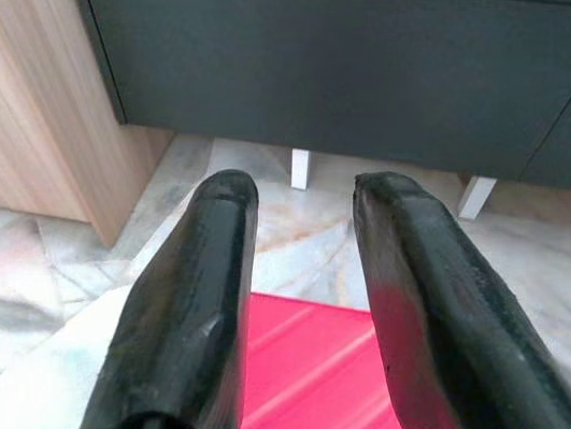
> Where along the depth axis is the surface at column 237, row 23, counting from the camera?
The z-distance from the camera to the surface at column 237, row 23 is 0.659 metres.
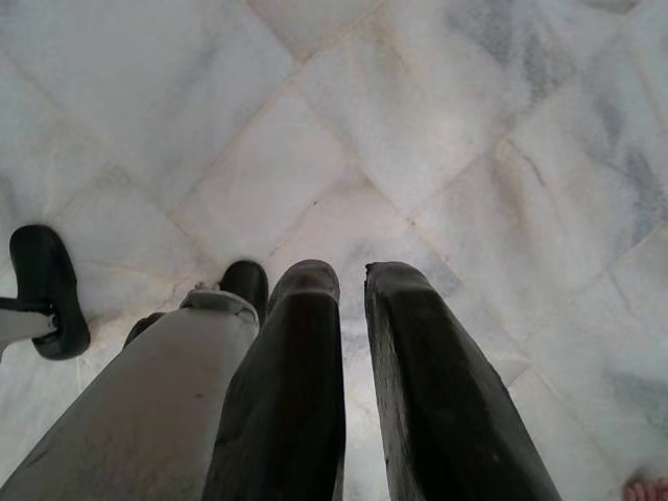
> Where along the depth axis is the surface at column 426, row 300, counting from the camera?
The z-distance from the camera to the surface at column 426, row 300 is 0.073 metres.
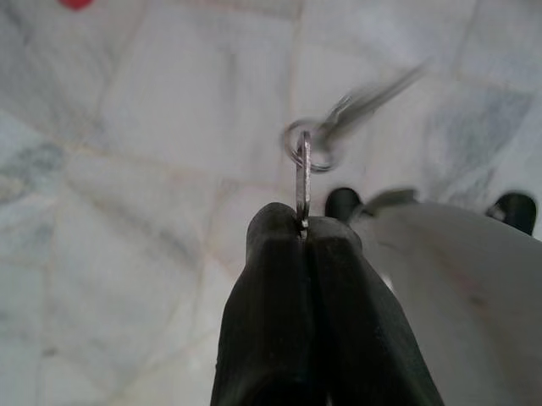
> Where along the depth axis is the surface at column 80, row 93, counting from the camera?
The z-distance from the camera to the surface at column 80, row 93 is 0.647 metres.
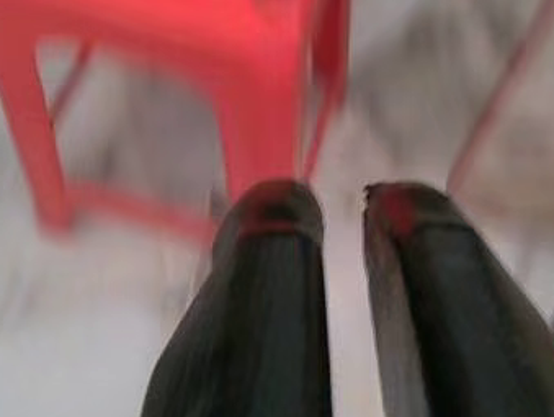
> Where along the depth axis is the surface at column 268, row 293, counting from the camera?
The z-distance from the camera to the surface at column 268, row 293 is 0.067 metres.
